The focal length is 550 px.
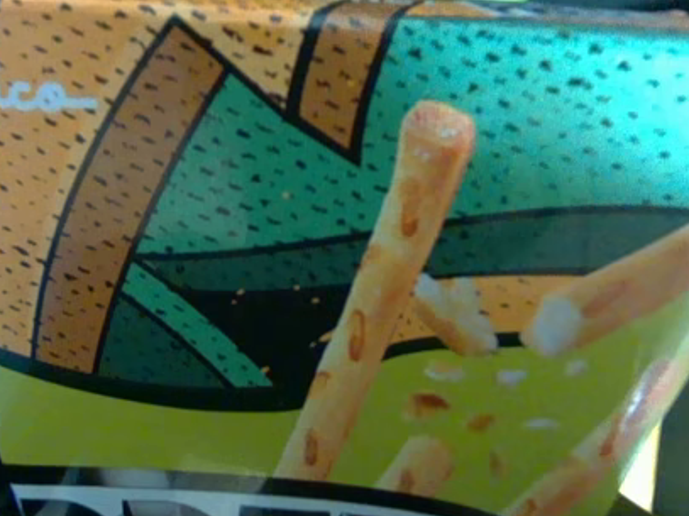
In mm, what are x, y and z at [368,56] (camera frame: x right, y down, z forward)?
(2, -15, 40)

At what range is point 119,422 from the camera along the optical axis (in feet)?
0.179

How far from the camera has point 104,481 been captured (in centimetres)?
5.8

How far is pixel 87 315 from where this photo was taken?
0.049 m

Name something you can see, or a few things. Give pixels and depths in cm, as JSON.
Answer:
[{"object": "Glico pretzel-stick box", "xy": [239, 227], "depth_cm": 4.5}]

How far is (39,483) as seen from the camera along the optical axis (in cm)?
5.9

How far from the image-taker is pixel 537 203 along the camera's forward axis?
0.149 feet

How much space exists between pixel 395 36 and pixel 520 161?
1.4cm

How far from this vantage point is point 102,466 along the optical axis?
57mm

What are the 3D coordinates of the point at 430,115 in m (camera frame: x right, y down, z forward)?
(0.006, -0.011, 0.042)

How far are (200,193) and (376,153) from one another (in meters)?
0.015

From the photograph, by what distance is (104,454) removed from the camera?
57 millimetres

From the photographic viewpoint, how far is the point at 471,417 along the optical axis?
0.179 ft

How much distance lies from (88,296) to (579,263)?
4.3cm
